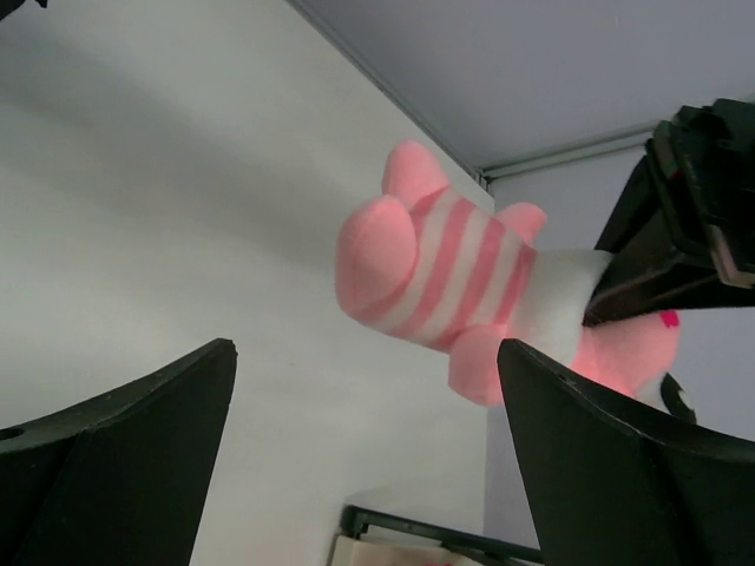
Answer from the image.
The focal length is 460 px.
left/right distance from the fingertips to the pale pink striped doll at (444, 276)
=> right by 0.033 m
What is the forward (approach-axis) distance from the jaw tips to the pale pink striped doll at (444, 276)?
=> 0.053 m
